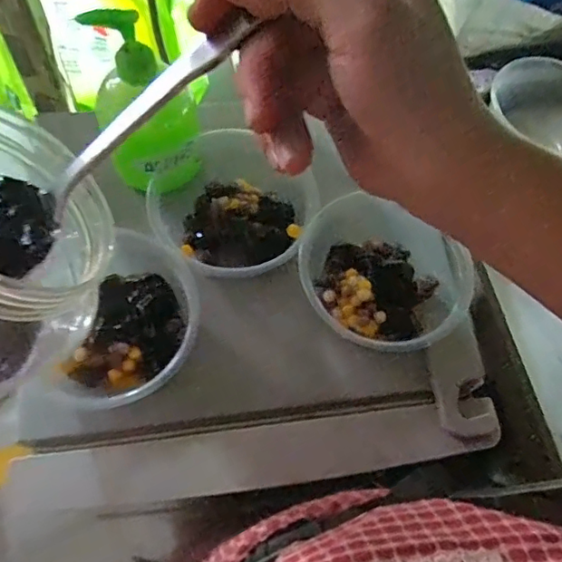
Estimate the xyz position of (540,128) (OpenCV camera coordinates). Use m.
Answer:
(0.329, -0.193, 0.687)

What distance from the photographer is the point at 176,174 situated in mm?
480

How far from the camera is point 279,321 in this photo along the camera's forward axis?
1.513 ft

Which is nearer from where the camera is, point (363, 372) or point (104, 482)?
point (104, 482)

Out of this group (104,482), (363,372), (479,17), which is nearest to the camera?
(104,482)

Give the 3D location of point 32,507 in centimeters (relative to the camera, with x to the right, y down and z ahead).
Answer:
(-51.2, 46.5, 112.6)

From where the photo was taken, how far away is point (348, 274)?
462 mm

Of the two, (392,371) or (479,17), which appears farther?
(479,17)

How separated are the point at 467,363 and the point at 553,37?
0.472 meters

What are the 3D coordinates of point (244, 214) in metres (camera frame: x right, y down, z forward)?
(-0.032, -0.058, 0.478)

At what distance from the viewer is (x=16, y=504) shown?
1112mm

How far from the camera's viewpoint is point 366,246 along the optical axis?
469 mm

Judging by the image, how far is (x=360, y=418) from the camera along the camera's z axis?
1.465 ft

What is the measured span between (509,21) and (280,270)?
1.486 feet

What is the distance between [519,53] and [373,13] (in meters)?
0.598

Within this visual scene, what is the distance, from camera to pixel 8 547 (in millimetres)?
1085

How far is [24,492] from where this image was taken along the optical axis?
112.3 centimetres

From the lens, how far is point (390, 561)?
0.830ft

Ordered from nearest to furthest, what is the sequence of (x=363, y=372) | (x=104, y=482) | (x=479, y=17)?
(x=104, y=482)
(x=363, y=372)
(x=479, y=17)

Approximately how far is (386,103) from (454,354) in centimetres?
30.0

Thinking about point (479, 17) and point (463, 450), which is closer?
point (463, 450)

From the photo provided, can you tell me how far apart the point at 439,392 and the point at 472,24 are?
471 mm

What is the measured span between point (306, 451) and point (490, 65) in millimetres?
546
